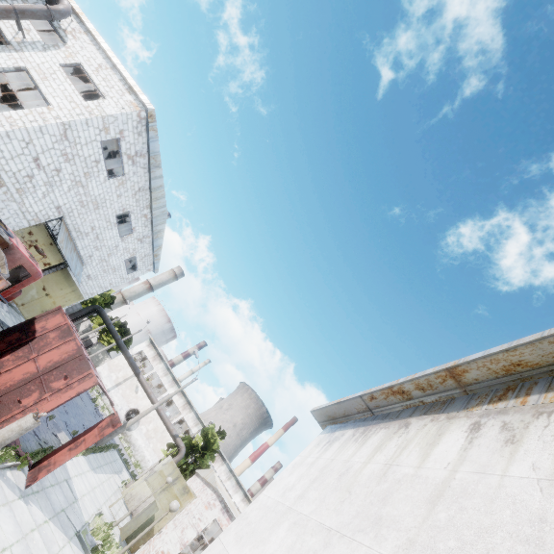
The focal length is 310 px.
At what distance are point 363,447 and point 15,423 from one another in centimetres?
973

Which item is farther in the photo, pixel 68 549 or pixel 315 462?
pixel 68 549

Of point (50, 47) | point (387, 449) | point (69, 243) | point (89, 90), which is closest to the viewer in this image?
point (387, 449)

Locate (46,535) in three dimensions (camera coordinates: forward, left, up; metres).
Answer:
(9.54, 7.16, -8.05)

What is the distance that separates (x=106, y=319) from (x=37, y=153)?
20.0 m

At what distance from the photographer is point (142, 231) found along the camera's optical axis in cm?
2565

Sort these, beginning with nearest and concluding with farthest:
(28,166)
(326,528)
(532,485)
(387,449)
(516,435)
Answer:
(532,485) < (516,435) < (326,528) < (387,449) < (28,166)

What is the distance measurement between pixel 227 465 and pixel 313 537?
47865 millimetres

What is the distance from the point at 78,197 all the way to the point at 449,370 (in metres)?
21.2

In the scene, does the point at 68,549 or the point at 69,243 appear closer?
the point at 68,549

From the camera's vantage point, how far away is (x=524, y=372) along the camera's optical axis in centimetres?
479

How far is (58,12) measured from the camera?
16.4 m

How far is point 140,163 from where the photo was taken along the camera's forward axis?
19638 mm

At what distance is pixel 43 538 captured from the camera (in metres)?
9.29

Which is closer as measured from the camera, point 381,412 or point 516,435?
point 516,435

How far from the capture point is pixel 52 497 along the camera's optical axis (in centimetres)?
1142

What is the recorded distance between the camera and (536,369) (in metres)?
4.65

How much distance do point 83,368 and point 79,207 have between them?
12.2 metres

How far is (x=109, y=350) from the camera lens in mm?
72354

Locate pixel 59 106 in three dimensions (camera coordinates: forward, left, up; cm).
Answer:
(1508, 1051, 823)

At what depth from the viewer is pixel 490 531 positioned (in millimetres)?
3033

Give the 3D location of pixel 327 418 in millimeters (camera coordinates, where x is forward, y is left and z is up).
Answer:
(9395, -1558, -4374)

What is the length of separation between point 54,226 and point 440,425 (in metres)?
22.0
